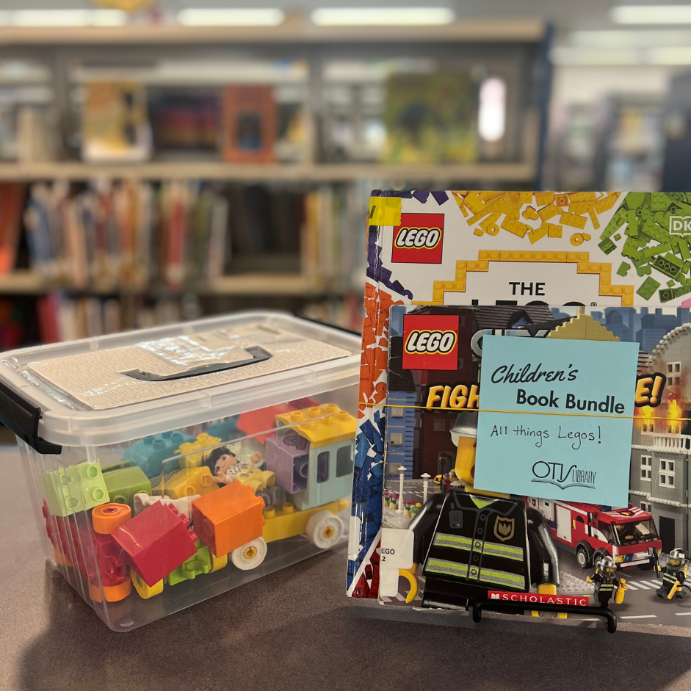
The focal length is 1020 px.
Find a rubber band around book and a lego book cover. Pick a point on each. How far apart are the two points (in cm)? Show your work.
Rubber band around book: at (521, 410), depth ~ 66.7 cm
Lego book cover: at (490, 398), depth ~ 66.8 cm
Gap in the image plane ~ 2.1 cm
Depth gap = 66.8 - 66.7 = 0.1 cm
Straight-line distance = sqrt(gap in the image plane**2 + depth gap**2) = sqrt(2.1**2 + 0.1**2) = 2.1 cm
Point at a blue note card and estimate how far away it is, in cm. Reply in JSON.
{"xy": [563, 435], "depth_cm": 66.3}
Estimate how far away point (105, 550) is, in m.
0.675
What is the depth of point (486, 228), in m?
0.673
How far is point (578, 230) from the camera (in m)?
0.667
